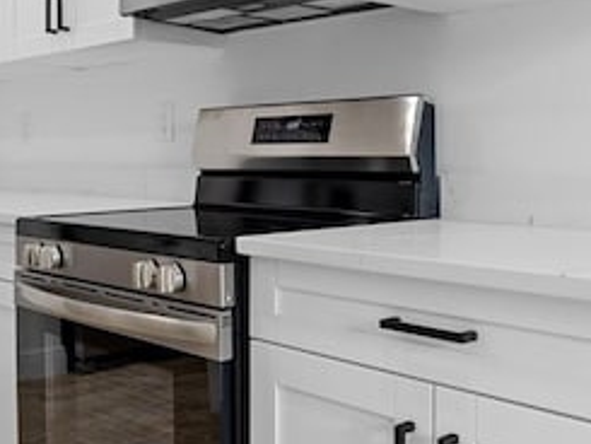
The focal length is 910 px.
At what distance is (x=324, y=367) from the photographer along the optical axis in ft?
4.97

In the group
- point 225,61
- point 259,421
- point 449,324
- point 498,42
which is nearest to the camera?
point 449,324

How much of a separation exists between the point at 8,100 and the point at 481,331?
2770 millimetres

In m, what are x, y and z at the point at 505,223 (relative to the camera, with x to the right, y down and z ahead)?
(0.43, 0.00, 1.93)

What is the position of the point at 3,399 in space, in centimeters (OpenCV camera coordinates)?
(-76, 46, 233)

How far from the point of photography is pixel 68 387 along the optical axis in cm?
196

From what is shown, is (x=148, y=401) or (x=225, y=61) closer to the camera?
(x=148, y=401)

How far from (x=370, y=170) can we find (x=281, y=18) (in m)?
0.48

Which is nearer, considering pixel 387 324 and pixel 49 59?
pixel 387 324

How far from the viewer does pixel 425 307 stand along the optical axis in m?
1.37

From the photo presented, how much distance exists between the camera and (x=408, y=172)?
1.99m

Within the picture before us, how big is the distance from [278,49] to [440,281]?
1214mm

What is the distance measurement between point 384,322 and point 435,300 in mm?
89

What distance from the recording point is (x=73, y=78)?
3.17 metres

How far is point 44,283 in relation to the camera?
1993 mm

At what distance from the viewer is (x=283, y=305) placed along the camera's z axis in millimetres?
1584

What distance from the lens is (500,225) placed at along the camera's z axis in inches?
75.4

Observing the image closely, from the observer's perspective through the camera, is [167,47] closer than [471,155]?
No

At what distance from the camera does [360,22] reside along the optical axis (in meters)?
2.18

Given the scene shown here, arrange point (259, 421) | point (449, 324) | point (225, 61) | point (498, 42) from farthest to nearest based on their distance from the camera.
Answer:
point (225, 61) > point (498, 42) > point (259, 421) > point (449, 324)

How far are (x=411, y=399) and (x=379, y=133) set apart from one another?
778 millimetres

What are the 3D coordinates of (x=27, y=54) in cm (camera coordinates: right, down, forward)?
(-85, -53, 280)

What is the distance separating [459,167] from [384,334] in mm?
682
